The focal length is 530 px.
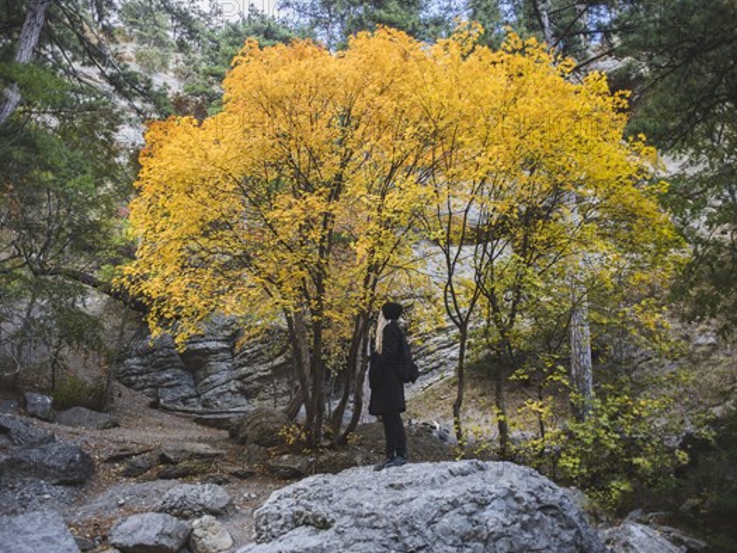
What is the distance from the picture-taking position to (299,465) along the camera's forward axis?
30.6 ft

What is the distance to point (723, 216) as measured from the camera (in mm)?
7129

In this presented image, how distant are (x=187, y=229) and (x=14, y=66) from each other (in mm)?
3121

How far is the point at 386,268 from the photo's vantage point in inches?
380

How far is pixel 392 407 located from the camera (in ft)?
19.6

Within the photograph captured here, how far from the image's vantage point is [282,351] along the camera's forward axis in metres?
17.9

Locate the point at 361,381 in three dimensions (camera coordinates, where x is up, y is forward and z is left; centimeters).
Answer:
(-213, 1088, 15)

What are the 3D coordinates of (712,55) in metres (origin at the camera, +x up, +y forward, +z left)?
(2.11, 5.20, -3.28)

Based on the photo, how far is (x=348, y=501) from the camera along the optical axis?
16.8 ft

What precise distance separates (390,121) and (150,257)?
4678 mm

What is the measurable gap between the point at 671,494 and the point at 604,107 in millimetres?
5190

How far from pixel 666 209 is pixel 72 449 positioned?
9582 mm

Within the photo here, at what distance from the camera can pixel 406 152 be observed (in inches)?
361

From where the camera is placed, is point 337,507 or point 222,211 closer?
point 337,507

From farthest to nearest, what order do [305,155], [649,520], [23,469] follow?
1. [305,155]
2. [23,469]
3. [649,520]

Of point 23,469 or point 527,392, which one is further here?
point 527,392

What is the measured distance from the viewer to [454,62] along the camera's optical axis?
8.01 metres

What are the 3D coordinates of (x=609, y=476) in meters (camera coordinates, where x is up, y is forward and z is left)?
(-2.68, 7.27, -3.24)

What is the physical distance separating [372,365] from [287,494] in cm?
168

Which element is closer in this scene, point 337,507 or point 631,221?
point 337,507

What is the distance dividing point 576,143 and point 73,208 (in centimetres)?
1163

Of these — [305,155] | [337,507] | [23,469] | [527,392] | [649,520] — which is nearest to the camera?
[337,507]

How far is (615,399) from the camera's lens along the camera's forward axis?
691 cm
